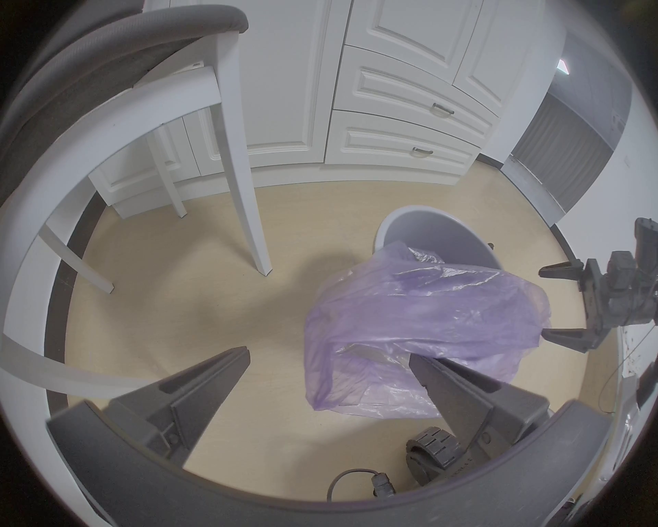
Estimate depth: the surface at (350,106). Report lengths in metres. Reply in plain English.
Roughly 0.401 meters from the viewpoint.
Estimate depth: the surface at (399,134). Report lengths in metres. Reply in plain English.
Roughly 0.509 meters from the viewpoint.
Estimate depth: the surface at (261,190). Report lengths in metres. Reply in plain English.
Roughly 0.568 meters from the viewpoint.
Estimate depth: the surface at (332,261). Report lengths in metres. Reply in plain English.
Roughly 0.458 meters from the viewpoint.
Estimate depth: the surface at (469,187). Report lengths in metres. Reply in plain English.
Roughly 0.889 meters from the viewpoint.
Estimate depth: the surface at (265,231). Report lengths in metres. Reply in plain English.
Roughly 0.480 meters from the viewpoint.
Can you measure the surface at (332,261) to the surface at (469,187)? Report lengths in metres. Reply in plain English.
Around 1.089 meters, point to point.
